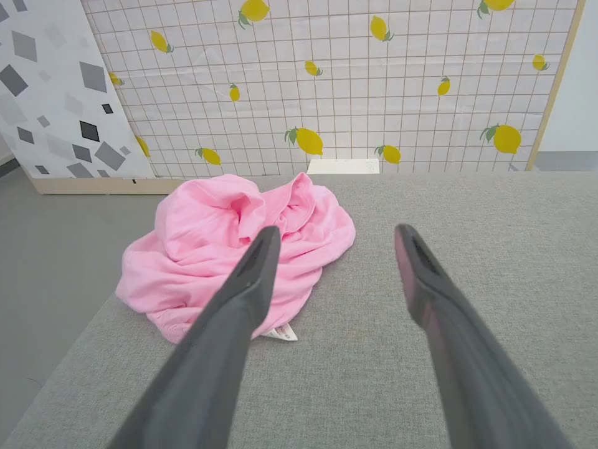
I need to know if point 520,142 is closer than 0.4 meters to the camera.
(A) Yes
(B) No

B

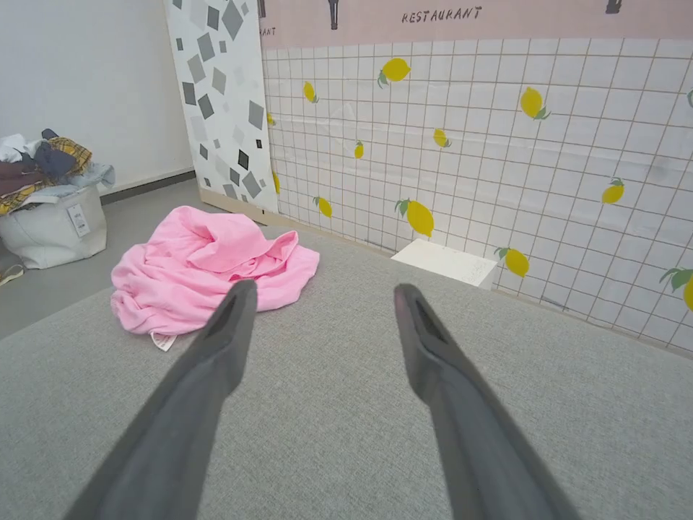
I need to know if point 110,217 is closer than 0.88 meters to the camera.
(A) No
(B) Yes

A

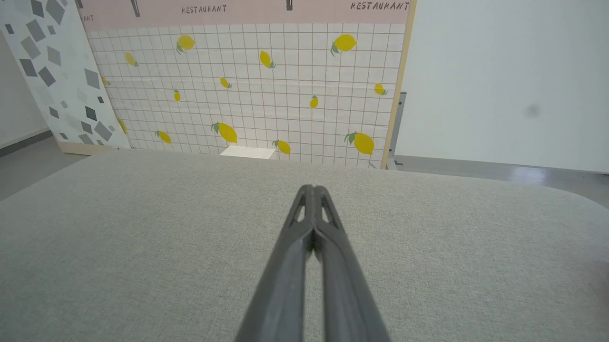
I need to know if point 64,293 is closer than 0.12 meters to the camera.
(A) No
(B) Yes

A

